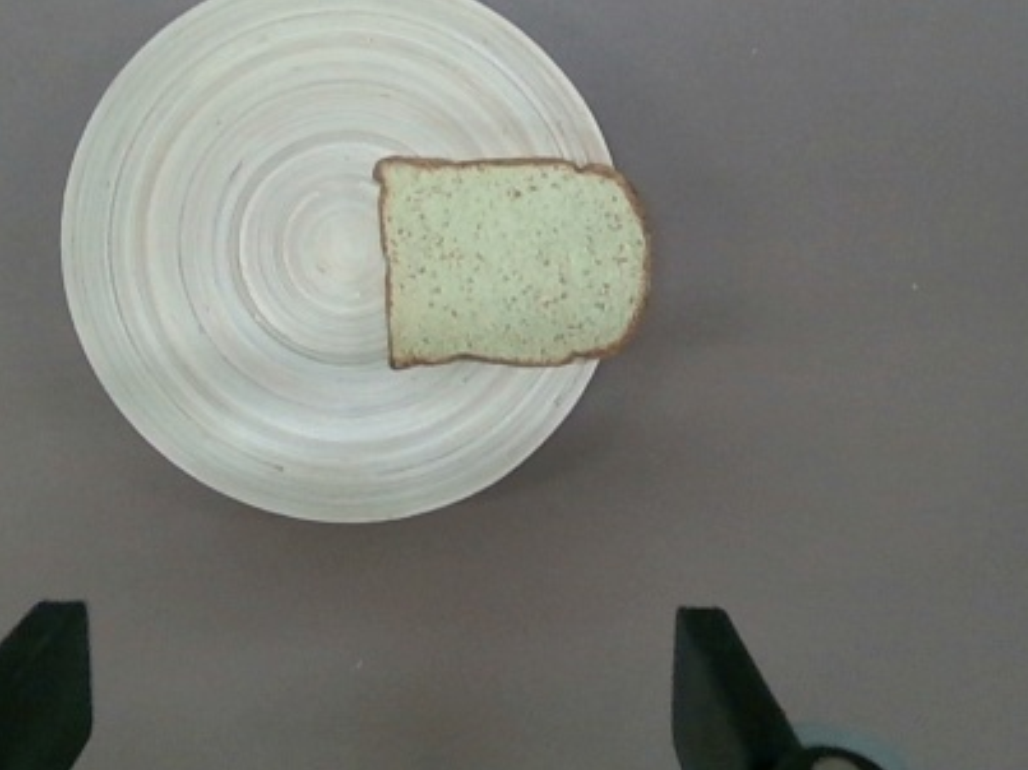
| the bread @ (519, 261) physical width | 14.0 cm |
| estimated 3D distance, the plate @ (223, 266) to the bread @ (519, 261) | 16.6 cm |
